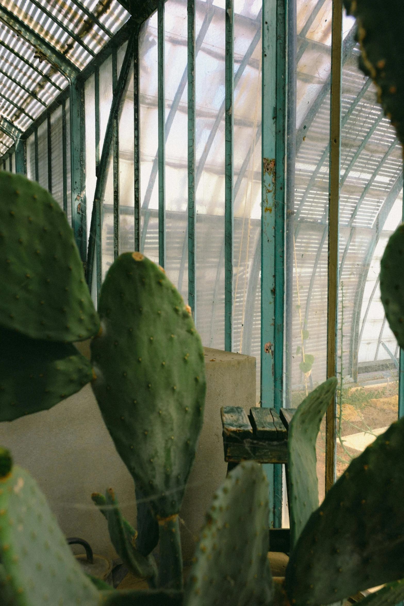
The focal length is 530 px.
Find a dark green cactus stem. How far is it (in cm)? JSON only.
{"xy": [306, 457], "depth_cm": 85.8}
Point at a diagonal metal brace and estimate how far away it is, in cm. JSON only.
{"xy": [105, 156], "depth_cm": 270.6}
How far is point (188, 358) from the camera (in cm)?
81.2
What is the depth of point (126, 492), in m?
1.48
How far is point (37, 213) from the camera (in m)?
0.72
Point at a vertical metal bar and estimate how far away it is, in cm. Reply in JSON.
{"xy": [137, 139], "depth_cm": 236.5}
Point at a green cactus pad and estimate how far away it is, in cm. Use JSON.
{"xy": [149, 378], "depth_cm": 78.1}
